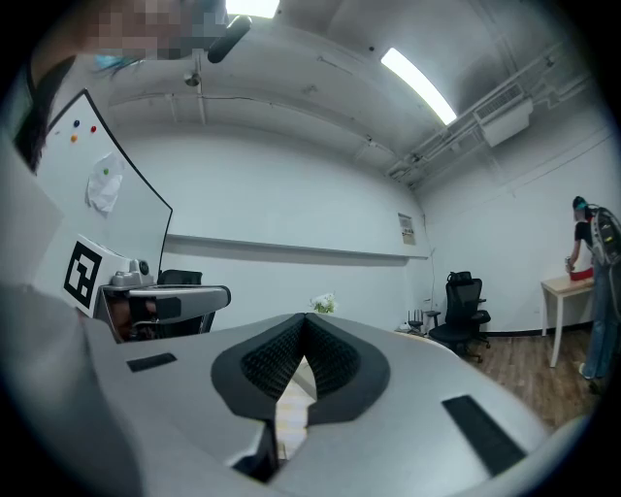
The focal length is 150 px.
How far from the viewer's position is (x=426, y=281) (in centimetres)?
226.0

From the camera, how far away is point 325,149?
2.052 metres

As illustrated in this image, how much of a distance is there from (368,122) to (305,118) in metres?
0.992

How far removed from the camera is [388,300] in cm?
194.0

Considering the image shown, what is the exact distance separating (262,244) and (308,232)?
0.490 meters

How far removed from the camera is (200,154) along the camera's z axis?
129.4cm

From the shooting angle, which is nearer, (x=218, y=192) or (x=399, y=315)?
(x=218, y=192)

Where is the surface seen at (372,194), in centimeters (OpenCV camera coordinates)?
(99.2, -78.9, 215.5)

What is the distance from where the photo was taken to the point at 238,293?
123.9 centimetres

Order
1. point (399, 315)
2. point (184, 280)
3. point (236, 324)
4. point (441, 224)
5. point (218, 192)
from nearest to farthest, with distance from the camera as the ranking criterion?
point (184, 280), point (236, 324), point (218, 192), point (399, 315), point (441, 224)

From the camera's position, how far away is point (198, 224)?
114.7 centimetres

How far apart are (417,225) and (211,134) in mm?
3732

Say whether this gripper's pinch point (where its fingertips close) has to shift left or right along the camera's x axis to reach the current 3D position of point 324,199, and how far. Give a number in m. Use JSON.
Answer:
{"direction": "right", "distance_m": 0.190}

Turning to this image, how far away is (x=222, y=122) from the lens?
1505 millimetres

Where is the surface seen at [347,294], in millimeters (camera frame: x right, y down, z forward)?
(465, 616, 1699)

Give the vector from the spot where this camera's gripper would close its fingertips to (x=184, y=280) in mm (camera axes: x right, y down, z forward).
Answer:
(-861, 197, 711)

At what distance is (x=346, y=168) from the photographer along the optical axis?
82.59 inches

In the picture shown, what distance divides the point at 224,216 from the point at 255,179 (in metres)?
0.552

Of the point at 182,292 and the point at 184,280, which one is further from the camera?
the point at 184,280

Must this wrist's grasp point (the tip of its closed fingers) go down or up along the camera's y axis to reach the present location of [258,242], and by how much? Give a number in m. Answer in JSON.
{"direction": "up", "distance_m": 0.072}

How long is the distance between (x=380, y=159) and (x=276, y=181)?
6.523 feet

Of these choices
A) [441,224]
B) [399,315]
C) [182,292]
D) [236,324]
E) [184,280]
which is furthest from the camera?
[441,224]

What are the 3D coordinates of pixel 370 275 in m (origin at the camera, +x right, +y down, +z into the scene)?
(0.837, 0.430, 1.914)

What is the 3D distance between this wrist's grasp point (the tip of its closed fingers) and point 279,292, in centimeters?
139.5

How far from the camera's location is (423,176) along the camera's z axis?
243.7cm

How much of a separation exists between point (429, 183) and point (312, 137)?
2.566 m

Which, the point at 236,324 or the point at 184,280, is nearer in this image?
the point at 184,280
